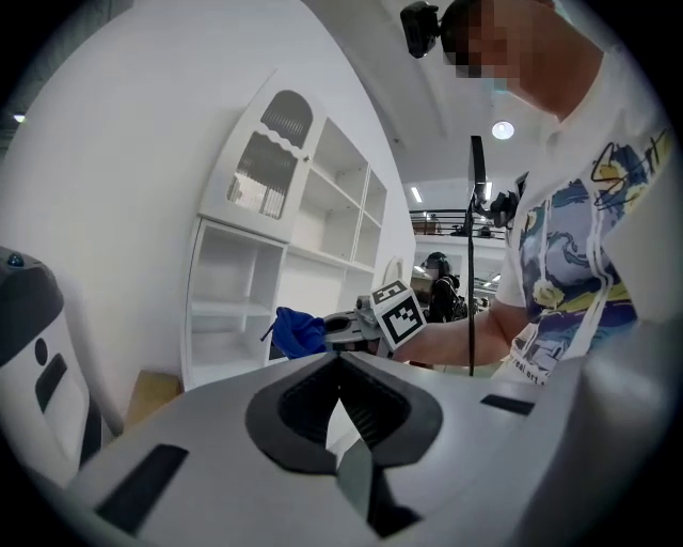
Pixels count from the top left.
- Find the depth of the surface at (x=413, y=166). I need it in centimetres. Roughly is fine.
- Approximately 370 centimetres.
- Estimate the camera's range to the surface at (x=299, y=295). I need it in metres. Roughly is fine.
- Depth: 0.90 metres.
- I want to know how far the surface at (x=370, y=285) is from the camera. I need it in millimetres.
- Depth: 1064 millimetres.
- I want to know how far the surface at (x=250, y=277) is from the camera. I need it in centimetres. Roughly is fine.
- 67 centimetres, roughly.
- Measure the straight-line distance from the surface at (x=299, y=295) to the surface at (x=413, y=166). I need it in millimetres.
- I get 4725 millimetres.
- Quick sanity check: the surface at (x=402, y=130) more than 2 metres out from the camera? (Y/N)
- Y
